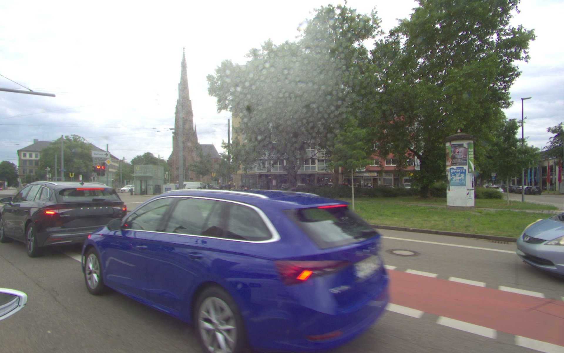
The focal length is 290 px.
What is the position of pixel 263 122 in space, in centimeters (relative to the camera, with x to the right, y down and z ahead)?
(-184, -569, 2865)

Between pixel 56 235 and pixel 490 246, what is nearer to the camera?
pixel 56 235

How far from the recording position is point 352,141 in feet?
51.4

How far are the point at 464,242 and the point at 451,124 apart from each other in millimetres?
14643

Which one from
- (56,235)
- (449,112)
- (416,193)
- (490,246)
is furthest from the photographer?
(416,193)

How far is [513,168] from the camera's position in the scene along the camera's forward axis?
1994cm

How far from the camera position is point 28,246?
635 cm

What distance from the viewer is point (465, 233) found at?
9.11m

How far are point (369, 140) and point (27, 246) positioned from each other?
24.0m

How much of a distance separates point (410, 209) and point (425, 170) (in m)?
9.38

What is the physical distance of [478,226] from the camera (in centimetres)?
1043

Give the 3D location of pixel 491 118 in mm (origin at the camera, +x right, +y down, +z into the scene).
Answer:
(16817, -4900, 23255)

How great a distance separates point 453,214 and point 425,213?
1.37 metres

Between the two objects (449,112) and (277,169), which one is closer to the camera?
(449,112)

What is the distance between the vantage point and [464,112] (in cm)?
2010

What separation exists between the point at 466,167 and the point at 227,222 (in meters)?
16.4

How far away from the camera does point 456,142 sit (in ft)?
53.3

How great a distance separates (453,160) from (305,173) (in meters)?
35.8

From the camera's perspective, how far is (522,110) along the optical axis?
2453 centimetres

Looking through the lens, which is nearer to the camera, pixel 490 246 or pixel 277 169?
pixel 490 246

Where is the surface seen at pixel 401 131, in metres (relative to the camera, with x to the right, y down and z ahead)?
(9.97, -4.09, 24.18)

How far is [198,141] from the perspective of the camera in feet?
103

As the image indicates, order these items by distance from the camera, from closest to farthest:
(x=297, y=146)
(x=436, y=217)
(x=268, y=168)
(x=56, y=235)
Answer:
(x=56, y=235), (x=436, y=217), (x=297, y=146), (x=268, y=168)
